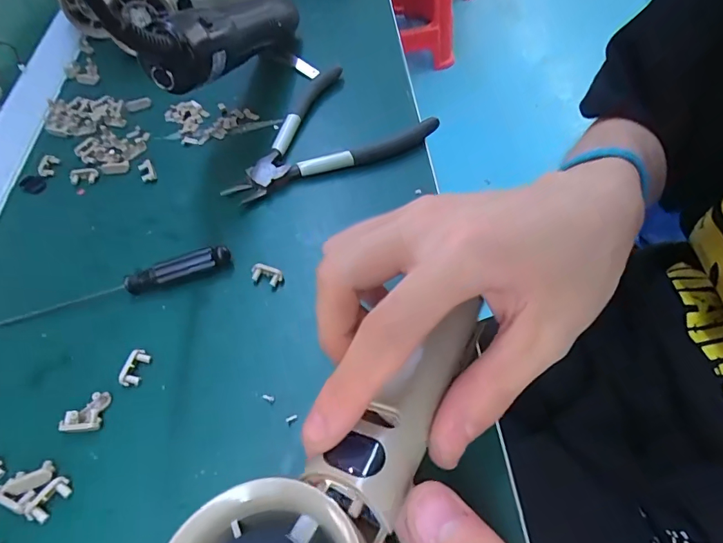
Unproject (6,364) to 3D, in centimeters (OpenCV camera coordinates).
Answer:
(-19.2, 5.0, 23.7)

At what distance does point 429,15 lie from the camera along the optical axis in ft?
5.243

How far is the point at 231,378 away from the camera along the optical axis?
23.1 cm

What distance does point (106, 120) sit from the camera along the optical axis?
0.343 metres

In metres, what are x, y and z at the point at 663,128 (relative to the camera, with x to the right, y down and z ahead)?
(0.191, -0.091, 0.277)

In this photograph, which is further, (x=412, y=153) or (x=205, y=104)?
(x=205, y=104)

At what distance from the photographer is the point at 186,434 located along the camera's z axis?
0.704ft

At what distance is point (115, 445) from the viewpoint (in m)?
0.213

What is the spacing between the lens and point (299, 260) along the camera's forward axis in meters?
0.269

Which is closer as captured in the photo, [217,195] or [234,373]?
[234,373]

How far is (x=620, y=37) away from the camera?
30.2cm

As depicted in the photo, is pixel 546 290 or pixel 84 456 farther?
pixel 84 456

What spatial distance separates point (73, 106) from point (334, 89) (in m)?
0.214

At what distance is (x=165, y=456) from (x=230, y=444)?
0.031m

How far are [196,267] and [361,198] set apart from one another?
0.116 metres

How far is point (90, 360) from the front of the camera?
9.25 inches

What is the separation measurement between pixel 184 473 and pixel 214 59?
0.227 m

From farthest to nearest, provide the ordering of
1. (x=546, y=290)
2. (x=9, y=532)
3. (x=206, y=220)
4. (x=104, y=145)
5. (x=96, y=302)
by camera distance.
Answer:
(x=104, y=145) > (x=206, y=220) > (x=96, y=302) > (x=9, y=532) > (x=546, y=290)

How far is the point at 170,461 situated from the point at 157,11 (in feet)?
1.230

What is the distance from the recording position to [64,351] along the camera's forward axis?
240 millimetres

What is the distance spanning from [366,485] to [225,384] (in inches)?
4.75

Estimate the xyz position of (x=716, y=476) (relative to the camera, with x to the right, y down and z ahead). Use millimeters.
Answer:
(225, 130, 279)

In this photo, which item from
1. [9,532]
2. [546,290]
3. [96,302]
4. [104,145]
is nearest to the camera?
[546,290]
